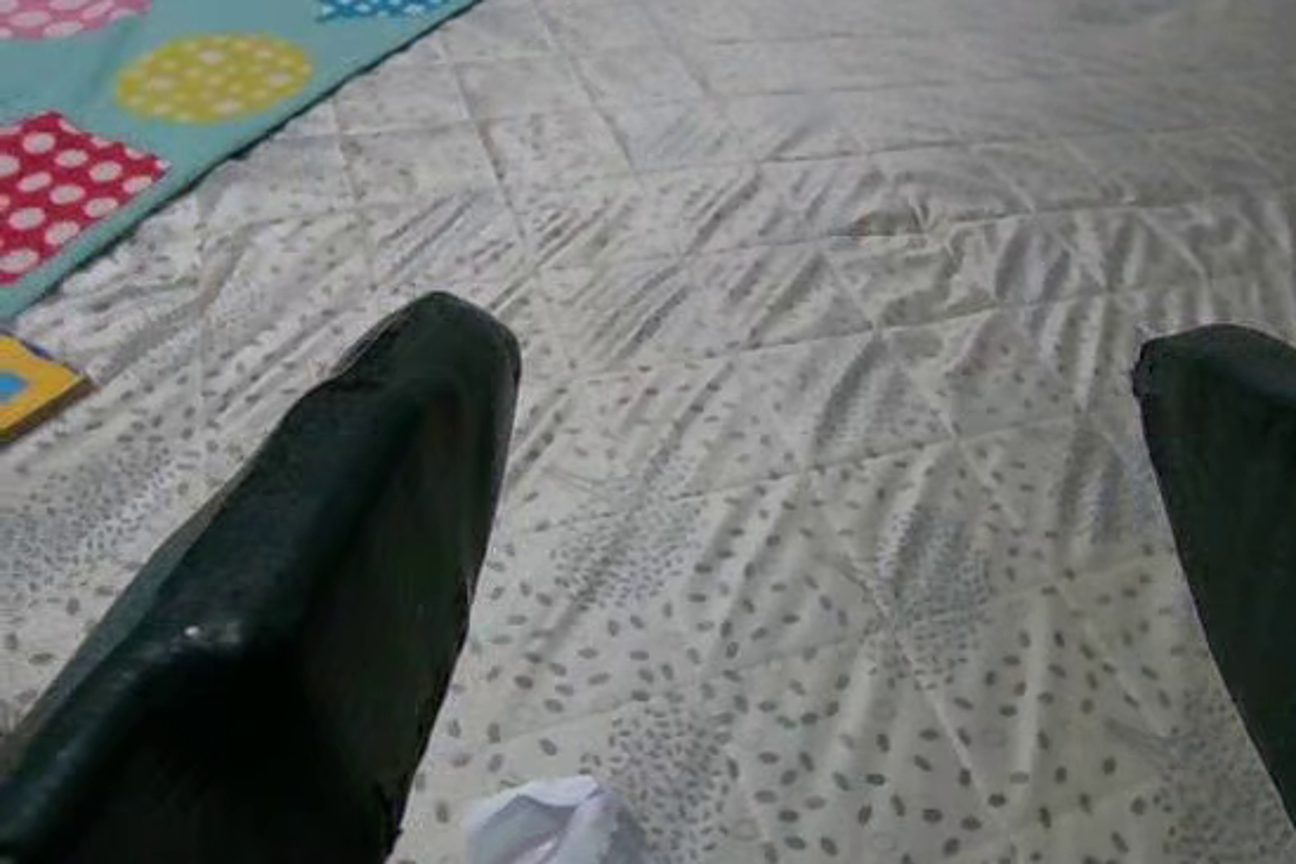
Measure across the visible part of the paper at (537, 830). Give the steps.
Actual size ≈ 6.7 cm
Edge pixels: (466, 830), (640, 830)
Size in the image = 640 - 466 = 174 px
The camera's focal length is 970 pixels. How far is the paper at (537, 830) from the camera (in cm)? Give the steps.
Distance = focal length * actual size / size in the image = 970 * 6.7 / 174 = 37.4 cm
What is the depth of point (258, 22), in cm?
81.2
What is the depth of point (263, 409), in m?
0.524
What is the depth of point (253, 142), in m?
0.695
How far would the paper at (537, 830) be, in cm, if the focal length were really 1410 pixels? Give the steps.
Distance = focal length * actual size / size in the image = 1410 * 6.7 / 174 = 54.3 cm
